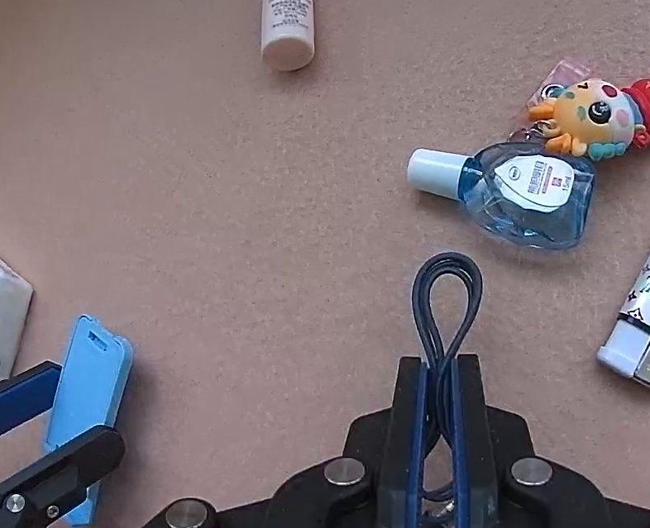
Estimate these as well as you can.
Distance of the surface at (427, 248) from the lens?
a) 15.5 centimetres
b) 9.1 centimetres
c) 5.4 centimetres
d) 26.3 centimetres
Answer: a)
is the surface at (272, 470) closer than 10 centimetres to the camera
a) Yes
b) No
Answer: b)
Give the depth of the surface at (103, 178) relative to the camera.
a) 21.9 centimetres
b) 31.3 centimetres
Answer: a)
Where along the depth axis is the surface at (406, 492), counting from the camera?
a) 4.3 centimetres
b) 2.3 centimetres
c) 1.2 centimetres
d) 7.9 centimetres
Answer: d)
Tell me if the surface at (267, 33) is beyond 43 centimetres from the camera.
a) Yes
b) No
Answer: b)
